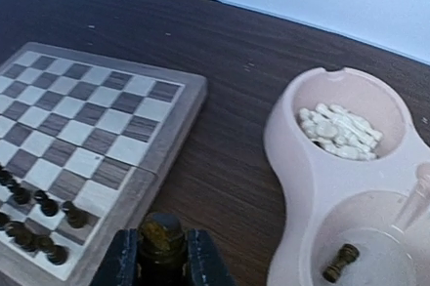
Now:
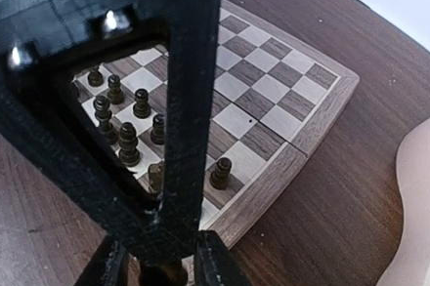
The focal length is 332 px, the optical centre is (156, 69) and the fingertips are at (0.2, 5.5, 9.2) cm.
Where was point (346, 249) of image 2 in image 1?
[228, 245]
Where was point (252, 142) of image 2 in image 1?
[102, 177]
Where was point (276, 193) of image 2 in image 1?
[131, 217]
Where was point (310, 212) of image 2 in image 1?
[180, 221]
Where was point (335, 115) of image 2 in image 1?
[183, 124]
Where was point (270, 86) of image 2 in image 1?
[113, 119]
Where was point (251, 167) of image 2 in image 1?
[104, 200]
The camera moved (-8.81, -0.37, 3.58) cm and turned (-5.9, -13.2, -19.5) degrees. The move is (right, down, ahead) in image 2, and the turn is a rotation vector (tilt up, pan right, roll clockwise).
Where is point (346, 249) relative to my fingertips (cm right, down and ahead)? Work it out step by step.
Same point in image 1: (228, 245)
Lens distortion: too large to triangulate
Estimated depth ≈ 21.1 cm
Right of the camera ≈ 15.5 cm
Down from the camera ≈ 14.6 cm
Offset = (right, down, depth) − fingertips = (15.5, 14.6, 21.1) − (0.2, 5.5, 9.2) = (15.3, 9.1, 11.9) cm
If I closed now, would that point be between the fingertips? no
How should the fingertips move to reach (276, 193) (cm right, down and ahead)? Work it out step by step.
Same point in image 1: (131, 217)
Lens distortion: too large to triangulate
Estimated depth ≈ 23.0 cm
Right of the camera ≈ 9.2 cm
Down from the camera ≈ 9.5 cm
Offset = (right, down, depth) − fingertips = (9.2, 9.5, 23.0) − (0.2, 5.5, 9.2) = (9.0, 4.0, 13.8) cm
If I closed now, would that point be between the fingertips? no
